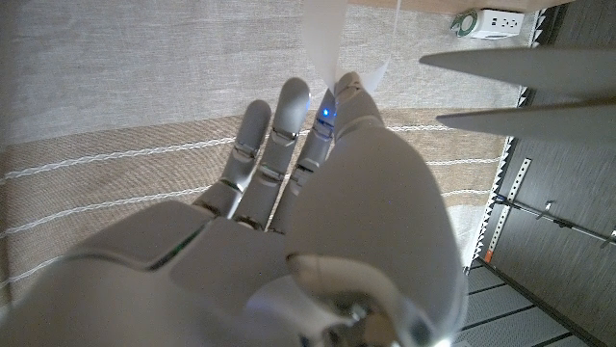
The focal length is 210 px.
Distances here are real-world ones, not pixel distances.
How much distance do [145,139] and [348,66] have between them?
52.9 cm

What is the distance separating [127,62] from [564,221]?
2.321 meters

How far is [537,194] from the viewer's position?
1545mm

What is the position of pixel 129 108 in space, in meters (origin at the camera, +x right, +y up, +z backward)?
(-0.408, 0.149, -0.477)

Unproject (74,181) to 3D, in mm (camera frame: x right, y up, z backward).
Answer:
(-550, -2, -494)

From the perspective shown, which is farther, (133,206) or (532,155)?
(532,155)

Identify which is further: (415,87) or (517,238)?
(517,238)

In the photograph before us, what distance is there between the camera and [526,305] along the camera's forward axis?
160.7cm

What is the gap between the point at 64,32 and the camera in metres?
0.413

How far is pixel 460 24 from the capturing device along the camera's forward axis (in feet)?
1.908

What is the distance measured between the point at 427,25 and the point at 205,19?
1.855 ft

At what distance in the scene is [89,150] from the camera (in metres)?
0.482

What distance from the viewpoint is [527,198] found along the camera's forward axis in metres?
1.600

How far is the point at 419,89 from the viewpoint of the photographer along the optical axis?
629 mm

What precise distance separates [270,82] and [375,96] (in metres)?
0.293

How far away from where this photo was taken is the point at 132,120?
48.6 cm

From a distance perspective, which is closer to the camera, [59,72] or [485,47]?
[59,72]

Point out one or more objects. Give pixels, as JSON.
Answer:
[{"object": "clear tape strip", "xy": [326, 40]}]
